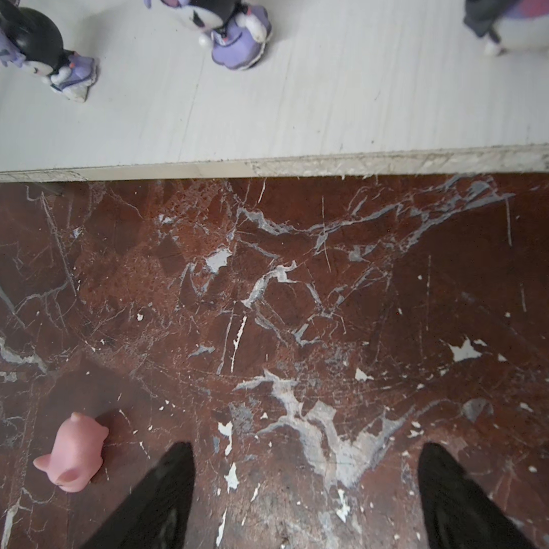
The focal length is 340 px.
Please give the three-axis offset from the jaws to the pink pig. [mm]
148 millimetres left; 121 millimetres down; 83 millimetres forward
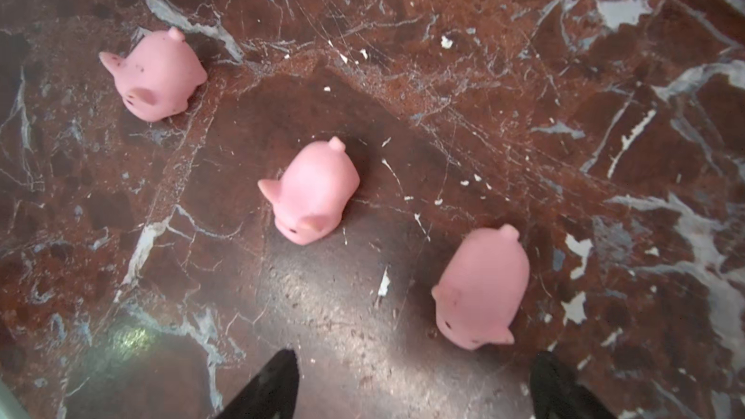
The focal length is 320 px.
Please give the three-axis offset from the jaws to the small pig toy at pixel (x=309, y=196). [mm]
41 millimetres left; 20 millimetres up; 60 millimetres forward
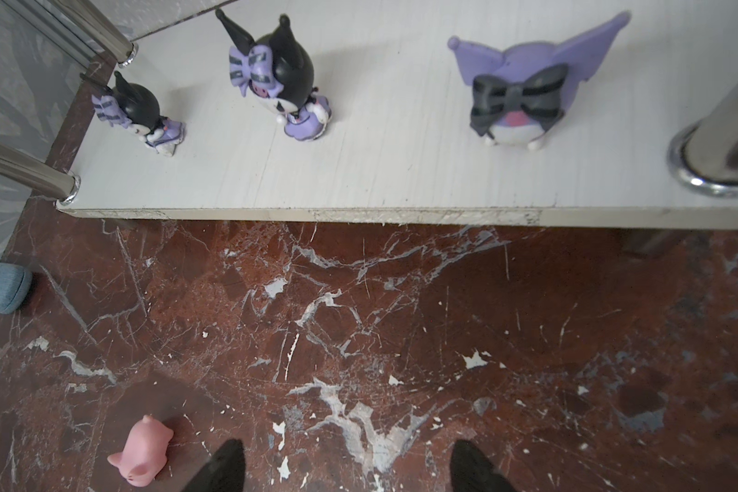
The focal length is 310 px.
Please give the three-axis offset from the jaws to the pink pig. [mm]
150 millimetres left; 134 millimetres down; 92 millimetres forward
